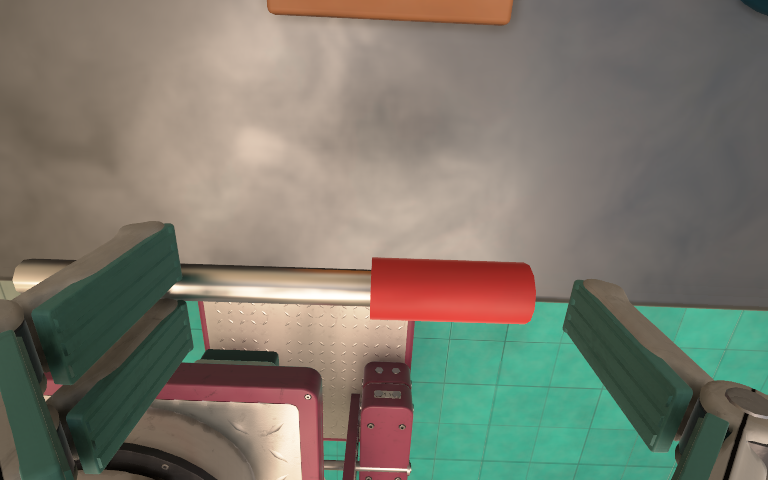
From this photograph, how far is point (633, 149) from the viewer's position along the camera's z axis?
0.258m

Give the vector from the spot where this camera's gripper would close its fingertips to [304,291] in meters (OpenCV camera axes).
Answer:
(-0.023, -0.002, -0.002)

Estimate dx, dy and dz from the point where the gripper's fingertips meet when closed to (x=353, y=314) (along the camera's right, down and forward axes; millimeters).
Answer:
(-73, 165, 892)

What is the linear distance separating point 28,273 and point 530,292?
154 millimetres

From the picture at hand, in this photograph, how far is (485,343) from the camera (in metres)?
1.346

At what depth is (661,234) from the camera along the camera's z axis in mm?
280

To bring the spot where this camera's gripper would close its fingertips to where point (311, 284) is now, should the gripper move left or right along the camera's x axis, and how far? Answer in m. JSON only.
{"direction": "left", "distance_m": 0.020}

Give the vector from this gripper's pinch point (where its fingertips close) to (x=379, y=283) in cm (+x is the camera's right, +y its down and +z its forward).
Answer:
(0.1, -0.5, -0.6)

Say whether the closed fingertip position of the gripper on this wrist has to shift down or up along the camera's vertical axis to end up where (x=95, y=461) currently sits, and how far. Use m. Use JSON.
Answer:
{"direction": "down", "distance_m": 0.032}

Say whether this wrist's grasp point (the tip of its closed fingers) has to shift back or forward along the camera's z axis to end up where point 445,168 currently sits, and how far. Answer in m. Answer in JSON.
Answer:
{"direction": "forward", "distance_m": 0.131}

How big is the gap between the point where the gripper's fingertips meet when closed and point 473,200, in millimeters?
158

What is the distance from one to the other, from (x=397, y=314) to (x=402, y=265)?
0.60 inches

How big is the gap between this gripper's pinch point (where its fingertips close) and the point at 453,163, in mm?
153

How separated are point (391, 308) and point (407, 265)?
1.4 cm

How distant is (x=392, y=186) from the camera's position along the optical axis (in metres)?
0.268

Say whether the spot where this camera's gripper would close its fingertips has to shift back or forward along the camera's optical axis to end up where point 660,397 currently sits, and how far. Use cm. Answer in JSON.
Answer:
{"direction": "back", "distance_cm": 4.3}

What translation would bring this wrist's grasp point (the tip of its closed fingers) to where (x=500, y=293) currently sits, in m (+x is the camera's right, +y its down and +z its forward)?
(0.037, -0.002, -0.006)

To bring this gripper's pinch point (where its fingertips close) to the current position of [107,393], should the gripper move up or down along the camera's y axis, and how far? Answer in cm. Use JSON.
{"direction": "down", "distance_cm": 1.8}

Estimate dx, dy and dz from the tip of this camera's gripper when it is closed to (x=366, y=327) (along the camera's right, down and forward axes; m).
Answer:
(-0.042, 0.200, 0.906)

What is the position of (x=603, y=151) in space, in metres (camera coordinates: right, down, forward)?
(0.136, -0.055, 0.258)
